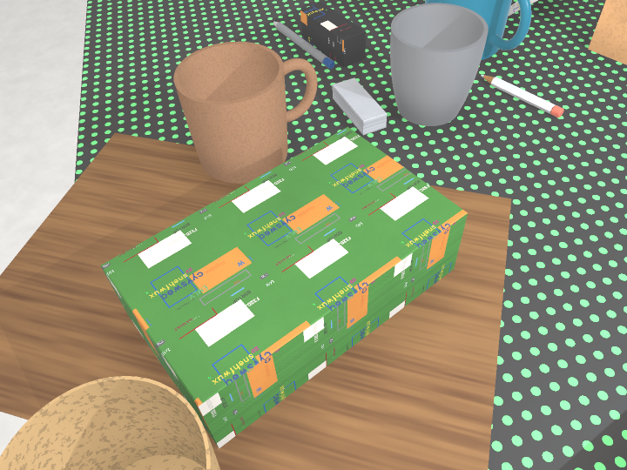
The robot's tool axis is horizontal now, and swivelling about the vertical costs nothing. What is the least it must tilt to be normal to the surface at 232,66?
2 deg.
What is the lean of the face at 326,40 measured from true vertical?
0 deg.
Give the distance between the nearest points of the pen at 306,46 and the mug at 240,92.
10 centimeters.
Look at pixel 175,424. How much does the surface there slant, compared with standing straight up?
4 deg.
